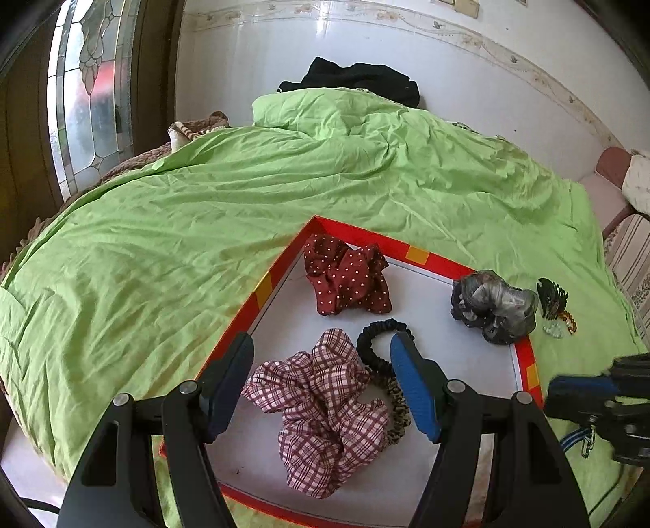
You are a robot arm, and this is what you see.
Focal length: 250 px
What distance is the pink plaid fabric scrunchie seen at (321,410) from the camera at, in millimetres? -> 117
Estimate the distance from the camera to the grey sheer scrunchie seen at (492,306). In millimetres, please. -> 179
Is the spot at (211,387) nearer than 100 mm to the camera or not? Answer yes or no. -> Yes
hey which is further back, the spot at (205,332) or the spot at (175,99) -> spot at (175,99)
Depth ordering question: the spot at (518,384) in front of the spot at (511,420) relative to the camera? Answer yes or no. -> No
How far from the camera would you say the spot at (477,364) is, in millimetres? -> 185
